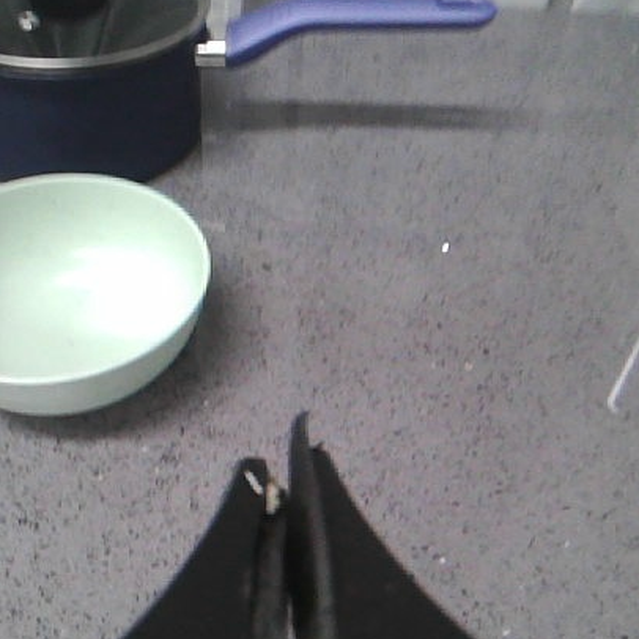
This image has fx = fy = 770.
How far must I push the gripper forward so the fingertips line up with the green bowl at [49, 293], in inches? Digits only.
10.9
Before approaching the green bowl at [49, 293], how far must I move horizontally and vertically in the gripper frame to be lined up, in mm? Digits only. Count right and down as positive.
(-115, 63)
